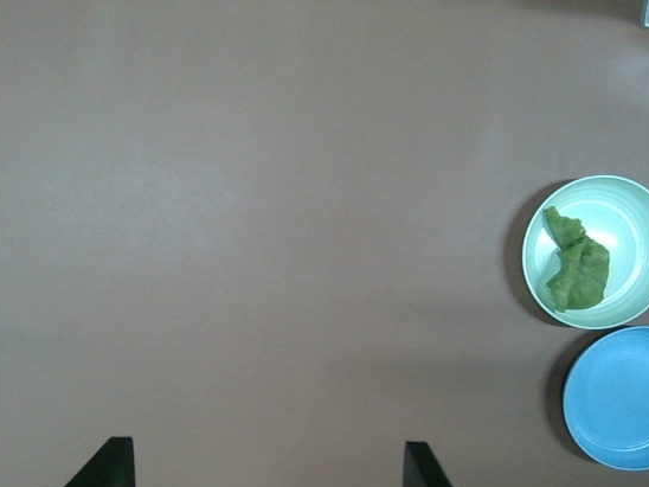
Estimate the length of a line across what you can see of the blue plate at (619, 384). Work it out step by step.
Physical size ≈ 18.8 cm
Edge pixels: (618, 331), (618, 468)
Size in pixels = 468 − 331 = 137 px
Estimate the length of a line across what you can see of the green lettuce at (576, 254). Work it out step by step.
Physical size ≈ 11.7 cm
Edge pixels: (575, 219), (580, 308)
Size in pixels = √((580 − 575)² + (308 − 219)²) = 89 px
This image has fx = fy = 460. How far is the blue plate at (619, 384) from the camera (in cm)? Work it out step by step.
Depth = focal length × physical size / size in pixels = 460 × 18.8 / 137 = 63.1 cm
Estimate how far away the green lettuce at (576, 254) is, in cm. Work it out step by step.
Depth = focal length × physical size / size in pixels = 460 × 11.7 / 89 = 60.5 cm
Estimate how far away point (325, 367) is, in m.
0.627
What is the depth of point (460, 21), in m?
0.588
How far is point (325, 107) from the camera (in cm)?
59.7
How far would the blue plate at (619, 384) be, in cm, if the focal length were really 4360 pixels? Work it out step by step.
Depth = focal length × physical size / size in pixels = 4360 × 18.8 / 137 = 598.3 cm
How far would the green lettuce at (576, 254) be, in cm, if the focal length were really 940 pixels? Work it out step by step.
Depth = focal length × physical size / size in pixels = 940 × 11.7 / 89 = 123.6 cm
